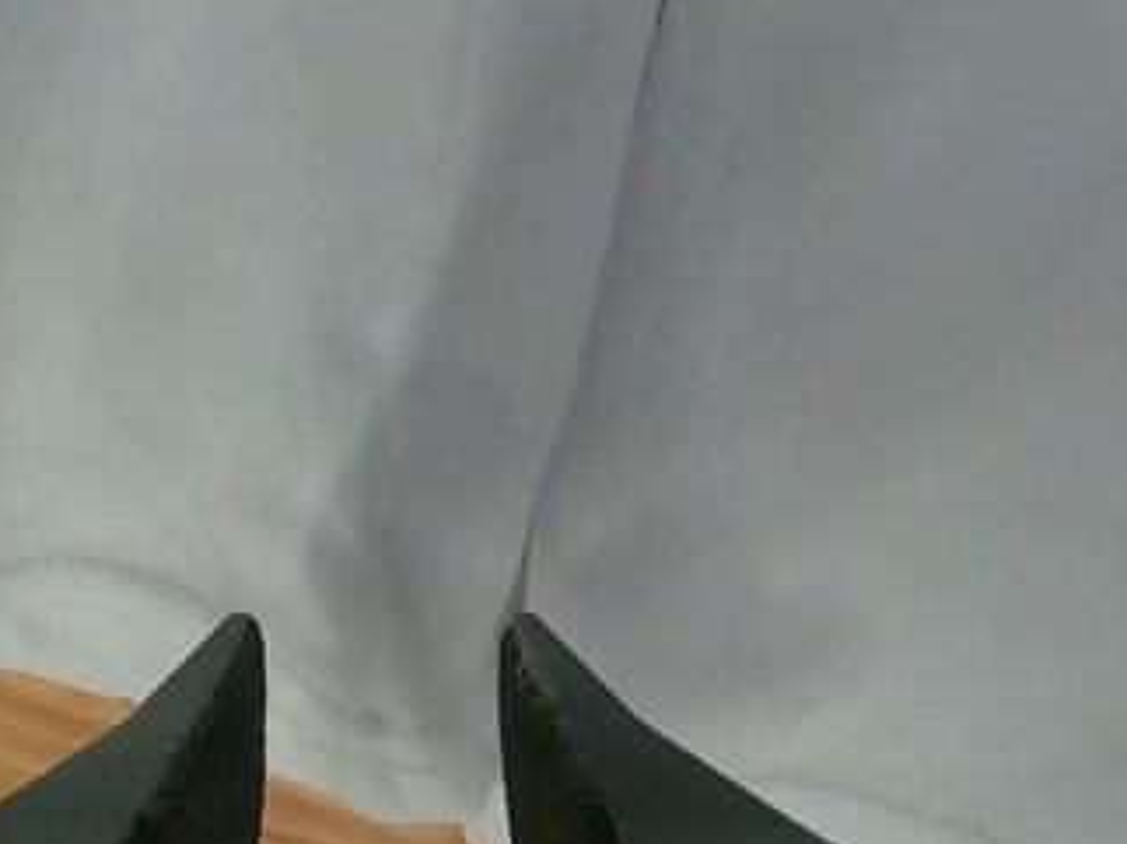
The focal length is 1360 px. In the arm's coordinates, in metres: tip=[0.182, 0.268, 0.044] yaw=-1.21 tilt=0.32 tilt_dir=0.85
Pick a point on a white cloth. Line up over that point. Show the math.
White cloth: at (974, 348)
Spot straight below the gripper: (411, 540)
Gap right in the image ~ 0.062 m
Gap up in the image ~ 0.027 m
Image right, in the arm's axes = (cos(yaw), sin(yaw)) = (cos(-1.21), sin(-1.21)) = (0.353, -0.936)
Image up, in the arm's axes = (-sin(yaw), cos(yaw)) = (0.936, 0.353)
Move = gap right * image right + gap up * image up = 0.062 * (0.353, -0.936) + 0.027 * (0.936, 0.353) = (0.047, -0.049) m
Goal = tip + move = (0.182, 0.268) + (0.047, -0.049) = (0.229, 0.219) m
Distance to move = sqrt(0.047**2 + (-0.049)**2) = 0.068 m
Already lined up (within 0.02 m)? 0.068 >= 0.02, so no
